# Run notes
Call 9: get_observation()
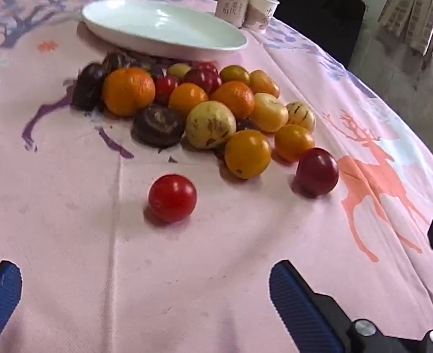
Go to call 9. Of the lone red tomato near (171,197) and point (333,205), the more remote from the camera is point (333,205).
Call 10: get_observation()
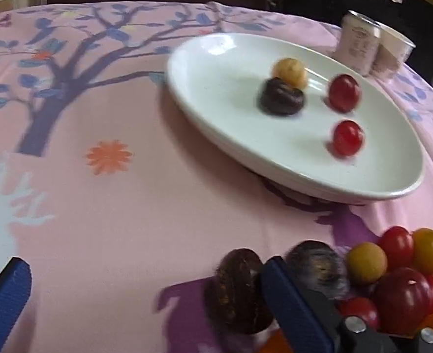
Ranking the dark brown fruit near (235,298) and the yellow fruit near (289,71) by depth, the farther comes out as the yellow fruit.
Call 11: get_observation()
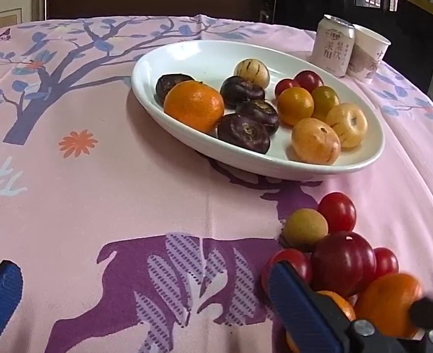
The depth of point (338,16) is 1.041 meters.
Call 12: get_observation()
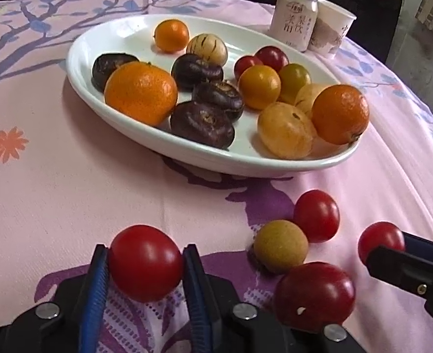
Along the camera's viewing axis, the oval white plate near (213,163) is 0.165 meters out.
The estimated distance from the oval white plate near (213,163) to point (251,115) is 0.095 meters.
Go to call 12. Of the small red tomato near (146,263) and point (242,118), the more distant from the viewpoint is point (242,118).
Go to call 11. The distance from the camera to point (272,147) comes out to 0.254 meters.
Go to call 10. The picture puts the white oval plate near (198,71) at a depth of 0.276 meters.
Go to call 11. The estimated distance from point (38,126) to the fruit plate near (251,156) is 0.190 meters.
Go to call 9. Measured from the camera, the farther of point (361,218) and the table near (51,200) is point (361,218).
